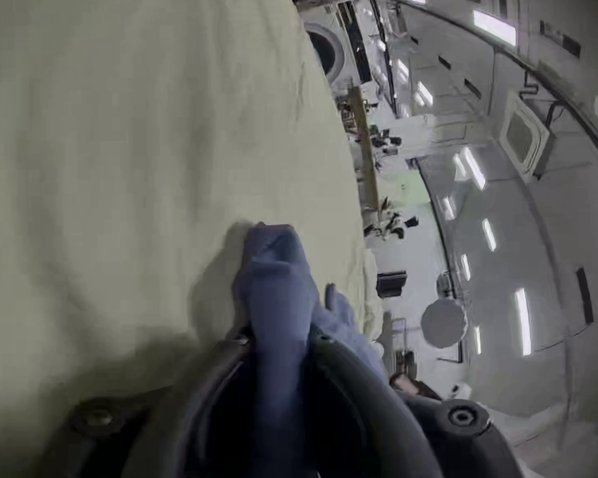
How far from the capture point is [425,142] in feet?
20.032

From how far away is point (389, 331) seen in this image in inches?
136.99

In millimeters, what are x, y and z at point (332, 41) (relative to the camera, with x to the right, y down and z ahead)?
(228, -1149, 1035)

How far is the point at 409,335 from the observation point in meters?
7.573

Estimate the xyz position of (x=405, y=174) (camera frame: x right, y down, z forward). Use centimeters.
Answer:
(272.5, -157.8, 538.0)

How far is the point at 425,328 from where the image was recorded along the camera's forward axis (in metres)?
3.456

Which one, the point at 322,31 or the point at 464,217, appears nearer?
the point at 322,31

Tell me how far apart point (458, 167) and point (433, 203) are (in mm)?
1911

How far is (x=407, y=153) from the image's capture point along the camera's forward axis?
21.175 feet

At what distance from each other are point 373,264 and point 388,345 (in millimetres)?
3170

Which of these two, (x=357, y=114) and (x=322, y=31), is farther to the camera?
(x=357, y=114)

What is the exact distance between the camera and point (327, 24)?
93.4cm

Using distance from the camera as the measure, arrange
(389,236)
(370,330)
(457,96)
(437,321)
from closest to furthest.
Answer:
1. (370,330)
2. (437,321)
3. (389,236)
4. (457,96)

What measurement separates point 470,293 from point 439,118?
20.209 ft

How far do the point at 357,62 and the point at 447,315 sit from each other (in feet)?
12.481

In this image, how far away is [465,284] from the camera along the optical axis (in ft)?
24.071

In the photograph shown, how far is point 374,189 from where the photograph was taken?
7.268ft

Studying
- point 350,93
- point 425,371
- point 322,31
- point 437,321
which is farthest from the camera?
point 425,371

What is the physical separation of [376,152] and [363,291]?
4.245 m

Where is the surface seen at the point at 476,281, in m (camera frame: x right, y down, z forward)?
(6.509, 1.646, 6.953)

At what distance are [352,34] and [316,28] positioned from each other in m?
0.215

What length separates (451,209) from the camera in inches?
318.47

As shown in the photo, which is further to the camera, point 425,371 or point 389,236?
point 425,371
